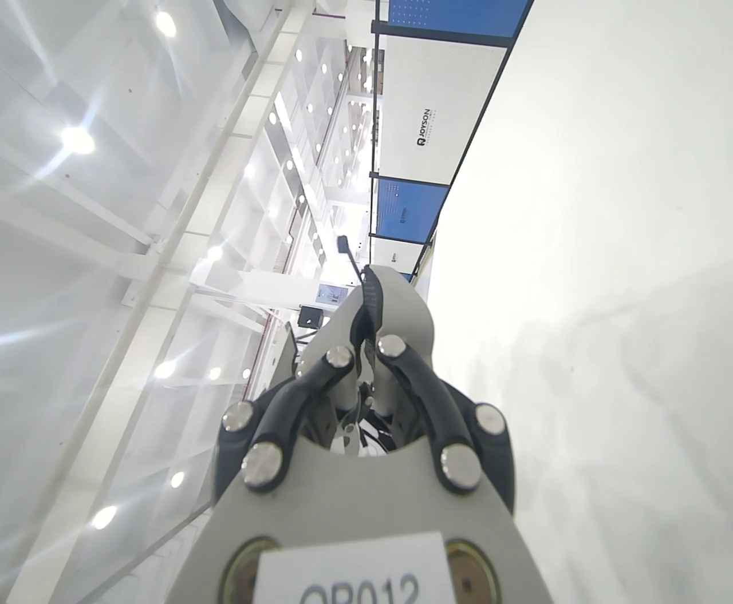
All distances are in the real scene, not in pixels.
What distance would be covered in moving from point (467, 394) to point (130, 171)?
4196 mm

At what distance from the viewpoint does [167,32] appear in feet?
9.806

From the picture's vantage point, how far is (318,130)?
5405 mm

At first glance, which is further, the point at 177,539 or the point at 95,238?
the point at 177,539

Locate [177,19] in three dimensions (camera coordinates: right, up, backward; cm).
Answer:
(-251.9, 318.7, -306.2)

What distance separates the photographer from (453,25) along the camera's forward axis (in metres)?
1.432

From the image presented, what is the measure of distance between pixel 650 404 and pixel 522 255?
146 mm

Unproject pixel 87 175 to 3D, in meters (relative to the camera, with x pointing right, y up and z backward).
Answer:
(-3.002, 1.084, -2.556)

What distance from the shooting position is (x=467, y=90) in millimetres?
1722

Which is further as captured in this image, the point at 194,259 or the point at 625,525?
the point at 194,259

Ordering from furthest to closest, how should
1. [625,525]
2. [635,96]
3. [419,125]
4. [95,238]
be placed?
[95,238] → [419,125] → [635,96] → [625,525]

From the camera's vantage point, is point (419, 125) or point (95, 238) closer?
point (419, 125)

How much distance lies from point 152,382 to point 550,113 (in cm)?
401.8

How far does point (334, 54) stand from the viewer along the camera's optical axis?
531.7 centimetres

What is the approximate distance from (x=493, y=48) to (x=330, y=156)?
15.308 ft

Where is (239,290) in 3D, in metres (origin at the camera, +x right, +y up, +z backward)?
(-2.015, -0.110, -3.493)

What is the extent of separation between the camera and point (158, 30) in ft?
9.492

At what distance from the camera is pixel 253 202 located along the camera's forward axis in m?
4.209

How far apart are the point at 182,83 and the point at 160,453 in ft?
15.948

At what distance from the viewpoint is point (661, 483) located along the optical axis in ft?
0.327

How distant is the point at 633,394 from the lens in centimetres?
11.7

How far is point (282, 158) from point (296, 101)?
100.6 cm

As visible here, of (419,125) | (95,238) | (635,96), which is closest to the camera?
(635,96)
